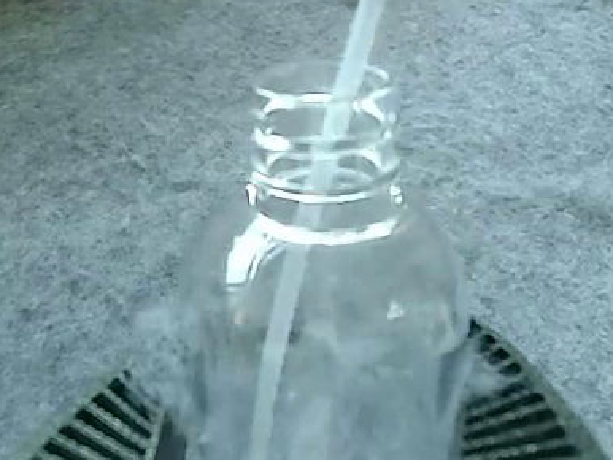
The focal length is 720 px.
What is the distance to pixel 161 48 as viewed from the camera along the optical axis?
369 mm

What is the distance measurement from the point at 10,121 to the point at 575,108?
0.861ft

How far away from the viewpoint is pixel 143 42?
372mm

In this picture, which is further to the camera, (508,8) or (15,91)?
(508,8)

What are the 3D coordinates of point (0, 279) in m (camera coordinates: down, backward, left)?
(0.018, -0.254, 0.111)

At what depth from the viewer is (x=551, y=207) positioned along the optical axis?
0.30 metres

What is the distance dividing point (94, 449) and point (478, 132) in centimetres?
26.5

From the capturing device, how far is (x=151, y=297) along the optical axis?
0.831 ft

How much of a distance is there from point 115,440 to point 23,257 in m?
0.18

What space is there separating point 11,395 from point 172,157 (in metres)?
0.12

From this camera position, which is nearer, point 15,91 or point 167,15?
point 15,91

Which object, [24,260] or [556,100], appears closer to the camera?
[24,260]

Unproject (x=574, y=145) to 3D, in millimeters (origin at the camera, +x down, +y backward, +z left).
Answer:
(-38, -329, -118)

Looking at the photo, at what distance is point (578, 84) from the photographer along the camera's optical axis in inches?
14.29

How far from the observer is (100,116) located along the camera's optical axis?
1.068ft

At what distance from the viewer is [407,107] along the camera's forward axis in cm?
34.3

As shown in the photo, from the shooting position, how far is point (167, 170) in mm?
302
